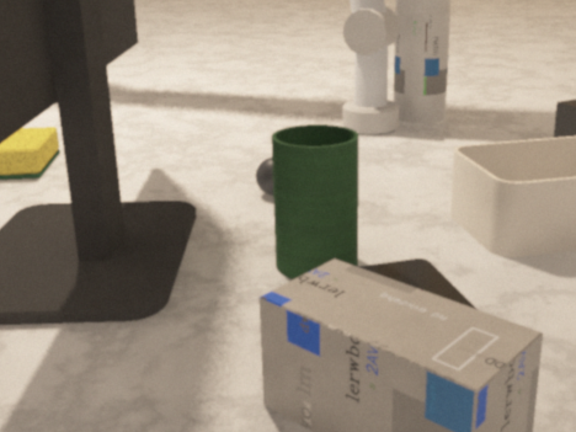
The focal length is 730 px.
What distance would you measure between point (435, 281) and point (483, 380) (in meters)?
0.227

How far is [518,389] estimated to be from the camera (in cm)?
34.5

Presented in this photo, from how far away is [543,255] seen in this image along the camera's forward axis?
59.7 cm

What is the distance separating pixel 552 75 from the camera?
4.309ft

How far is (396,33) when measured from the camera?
0.949m

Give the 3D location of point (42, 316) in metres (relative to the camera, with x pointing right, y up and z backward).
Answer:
(-0.169, -0.069, -0.514)

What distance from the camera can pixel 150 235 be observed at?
634mm

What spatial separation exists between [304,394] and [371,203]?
35.2 cm

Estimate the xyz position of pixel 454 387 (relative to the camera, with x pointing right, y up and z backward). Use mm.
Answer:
(73, -75, -319)

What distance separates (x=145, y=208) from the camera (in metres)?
0.695

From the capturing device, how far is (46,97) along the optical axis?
0.522 m

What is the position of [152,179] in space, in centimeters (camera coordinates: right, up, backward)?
(-15.0, 4.1, -80.9)

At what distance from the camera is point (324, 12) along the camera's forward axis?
238.7cm

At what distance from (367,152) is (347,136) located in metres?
0.319

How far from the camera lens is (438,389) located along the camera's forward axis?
32.6 cm
